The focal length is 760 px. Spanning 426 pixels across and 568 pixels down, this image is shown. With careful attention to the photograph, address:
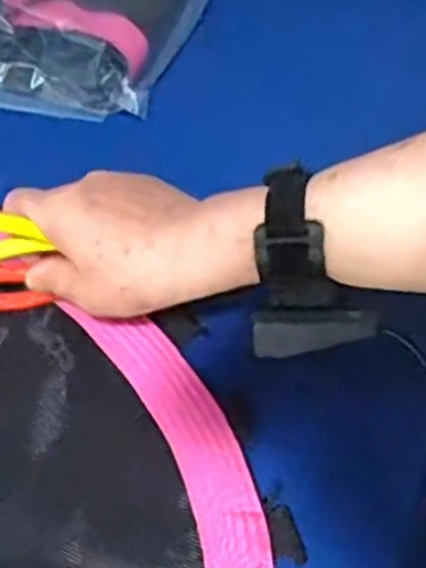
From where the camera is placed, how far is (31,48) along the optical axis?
2.140ft

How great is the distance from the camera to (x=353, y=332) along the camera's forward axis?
416mm

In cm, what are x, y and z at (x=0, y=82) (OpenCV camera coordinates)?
(-18.3, -16.8, 68.6)

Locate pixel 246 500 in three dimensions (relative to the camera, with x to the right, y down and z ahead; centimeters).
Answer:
(1.9, 12.2, 41.8)

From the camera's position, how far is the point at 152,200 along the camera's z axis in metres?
0.437

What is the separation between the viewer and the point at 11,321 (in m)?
0.522

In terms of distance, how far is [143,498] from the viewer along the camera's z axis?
0.436 m

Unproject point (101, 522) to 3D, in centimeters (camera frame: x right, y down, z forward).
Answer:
(-6.6, 14.0, 43.0)

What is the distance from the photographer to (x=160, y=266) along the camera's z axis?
0.415 m

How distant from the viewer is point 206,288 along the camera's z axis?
41.3cm

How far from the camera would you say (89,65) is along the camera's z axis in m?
0.638

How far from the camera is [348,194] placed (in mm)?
380
